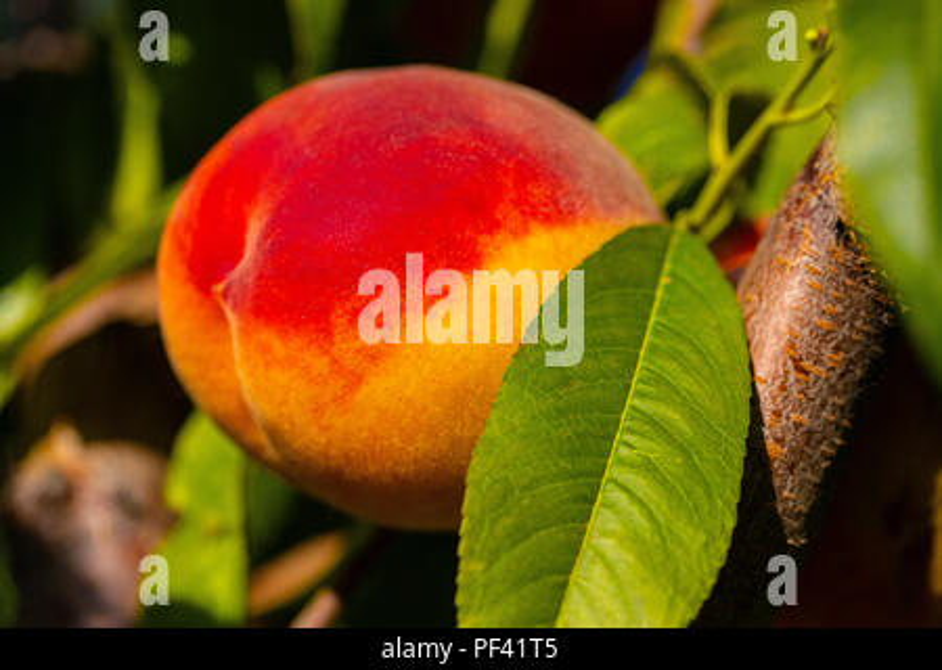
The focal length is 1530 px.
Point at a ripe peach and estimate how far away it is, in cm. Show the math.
Position in the image: (348, 227)
Edge pixels: (235, 436), (524, 88)
Apparent size = √((524 − 235)² + (436 − 88)²) = 452 px
Physical size ≈ 6.6 cm
Distance = focal length × physical size / apparent size = 1530 × 6.6 / 452 = 22.3 cm
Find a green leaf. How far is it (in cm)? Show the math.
Position in the image: (614, 453)
Edge pixels: (543, 624), (698, 239)
Apparent size = √((698 − 543)² + (624 − 239)²) = 415 px
Physical size ≈ 5.4 cm
Distance = focal length × physical size / apparent size = 1530 × 5.4 / 415 = 19.9 cm
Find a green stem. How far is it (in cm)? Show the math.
Position in the image: (752, 143)
Edge pixels: (687, 227), (827, 47)
Apparent size = √((827 − 687)² + (227 − 47)²) = 228 px
Physical size ≈ 3.6 cm
Distance = focal length × physical size / apparent size = 1530 × 3.6 / 228 = 24.2 cm
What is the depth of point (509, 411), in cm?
20.2
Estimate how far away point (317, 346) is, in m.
0.216
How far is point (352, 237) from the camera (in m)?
0.215
